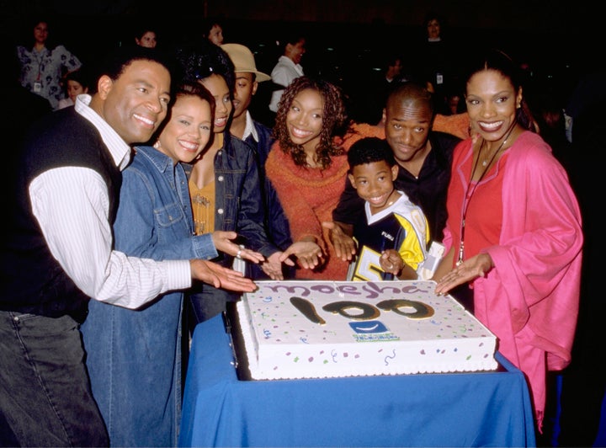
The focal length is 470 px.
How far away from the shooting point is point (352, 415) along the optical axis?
1492 mm

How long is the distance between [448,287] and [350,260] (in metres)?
0.78

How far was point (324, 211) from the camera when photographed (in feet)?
9.00

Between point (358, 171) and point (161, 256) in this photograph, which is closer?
point (161, 256)

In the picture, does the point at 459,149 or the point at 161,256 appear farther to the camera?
the point at 459,149

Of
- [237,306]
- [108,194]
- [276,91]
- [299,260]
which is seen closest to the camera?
[108,194]

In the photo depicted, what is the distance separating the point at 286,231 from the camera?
2.75m

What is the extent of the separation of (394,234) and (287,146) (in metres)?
0.86

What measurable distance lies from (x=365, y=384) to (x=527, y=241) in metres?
0.90

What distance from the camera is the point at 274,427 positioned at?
1464 mm

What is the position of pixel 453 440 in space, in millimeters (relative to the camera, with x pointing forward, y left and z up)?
(1589, -512, -736)

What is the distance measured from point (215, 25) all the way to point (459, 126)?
15.3 ft

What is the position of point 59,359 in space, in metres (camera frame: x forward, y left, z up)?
(1.65, 0.86, -0.48)

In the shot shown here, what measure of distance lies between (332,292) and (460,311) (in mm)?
494

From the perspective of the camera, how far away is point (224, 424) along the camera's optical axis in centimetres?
144

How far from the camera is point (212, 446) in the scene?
1.45 m

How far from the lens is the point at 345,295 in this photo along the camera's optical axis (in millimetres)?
1849

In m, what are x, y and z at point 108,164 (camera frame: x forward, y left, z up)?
(1.63, 0.68, 0.21)

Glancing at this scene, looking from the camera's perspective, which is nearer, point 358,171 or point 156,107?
point 156,107

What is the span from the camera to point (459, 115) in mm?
3111

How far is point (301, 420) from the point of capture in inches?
57.9

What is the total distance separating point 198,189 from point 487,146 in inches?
57.9

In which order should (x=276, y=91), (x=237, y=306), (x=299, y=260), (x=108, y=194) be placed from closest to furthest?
(x=108, y=194) → (x=237, y=306) → (x=299, y=260) → (x=276, y=91)
